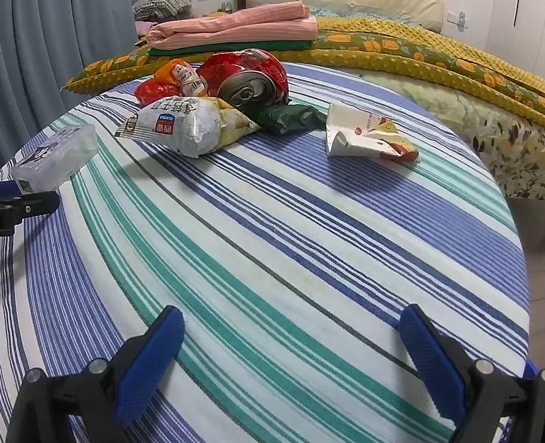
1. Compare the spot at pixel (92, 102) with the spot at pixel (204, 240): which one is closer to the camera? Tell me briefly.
The spot at pixel (204, 240), by the look of it.
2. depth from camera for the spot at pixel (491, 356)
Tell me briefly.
Maybe 88 mm.
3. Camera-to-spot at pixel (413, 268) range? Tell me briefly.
About 130 mm from the camera.
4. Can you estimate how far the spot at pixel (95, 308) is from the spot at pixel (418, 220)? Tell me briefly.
Around 200 mm.
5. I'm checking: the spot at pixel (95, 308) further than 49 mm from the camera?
Yep
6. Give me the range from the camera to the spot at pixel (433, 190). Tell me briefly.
The depth is 176 mm.
